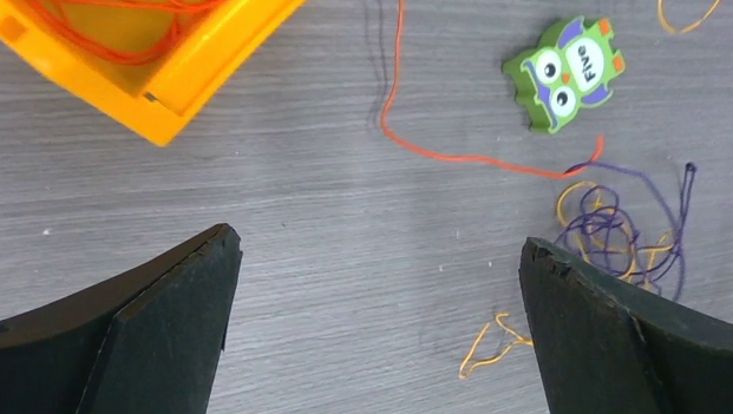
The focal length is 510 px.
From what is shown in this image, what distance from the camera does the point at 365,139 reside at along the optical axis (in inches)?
10.93

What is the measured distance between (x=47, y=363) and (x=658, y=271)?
0.400 metres

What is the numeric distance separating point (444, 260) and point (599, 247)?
12.1 centimetres

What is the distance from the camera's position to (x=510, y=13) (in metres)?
0.292

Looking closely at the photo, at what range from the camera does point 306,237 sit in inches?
10.91

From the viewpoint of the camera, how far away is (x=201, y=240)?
5.20 inches

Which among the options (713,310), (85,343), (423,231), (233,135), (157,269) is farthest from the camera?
(713,310)

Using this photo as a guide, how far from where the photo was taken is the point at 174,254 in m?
0.120

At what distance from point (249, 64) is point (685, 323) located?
0.727ft

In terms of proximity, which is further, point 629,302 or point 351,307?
point 351,307

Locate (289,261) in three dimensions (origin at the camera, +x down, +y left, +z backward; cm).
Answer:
(2.9, 4.1, -27.7)

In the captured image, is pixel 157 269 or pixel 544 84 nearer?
pixel 157 269

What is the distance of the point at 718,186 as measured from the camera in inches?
14.87

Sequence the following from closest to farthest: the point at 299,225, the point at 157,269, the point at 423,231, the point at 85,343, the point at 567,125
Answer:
the point at 85,343 < the point at 157,269 < the point at 299,225 < the point at 423,231 < the point at 567,125

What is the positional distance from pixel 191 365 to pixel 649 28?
349mm

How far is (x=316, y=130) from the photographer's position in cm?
26.8

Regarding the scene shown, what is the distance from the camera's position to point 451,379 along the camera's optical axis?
0.326 m

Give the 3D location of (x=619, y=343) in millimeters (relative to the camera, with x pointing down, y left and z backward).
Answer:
(23, -43, -85)

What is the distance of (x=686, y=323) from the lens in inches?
3.08

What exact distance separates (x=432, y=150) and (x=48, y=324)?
0.235 m

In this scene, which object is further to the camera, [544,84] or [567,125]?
[567,125]

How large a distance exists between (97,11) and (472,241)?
0.230 meters

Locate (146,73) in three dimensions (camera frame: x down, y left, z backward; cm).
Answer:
(-5.6, 9.1, -21.2)
